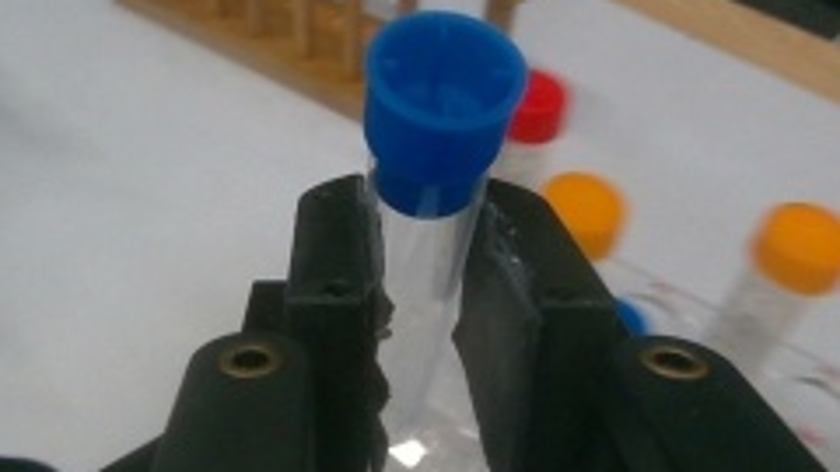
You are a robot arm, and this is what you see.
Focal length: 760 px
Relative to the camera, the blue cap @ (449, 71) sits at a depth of 70 millimeters.
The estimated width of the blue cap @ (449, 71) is 13 millimeters.
